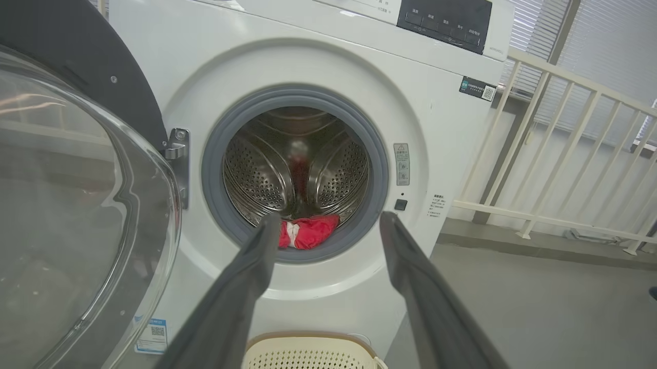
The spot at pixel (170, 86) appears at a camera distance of 359 mm.
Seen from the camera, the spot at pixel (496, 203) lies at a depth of 1643 mm.
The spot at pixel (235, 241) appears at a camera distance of 477 mm.
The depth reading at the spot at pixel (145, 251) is 297 mm.
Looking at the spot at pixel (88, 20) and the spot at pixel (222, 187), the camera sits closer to the spot at pixel (88, 20).
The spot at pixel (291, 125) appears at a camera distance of 748 mm.
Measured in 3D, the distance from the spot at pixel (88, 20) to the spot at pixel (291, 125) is 553 mm.
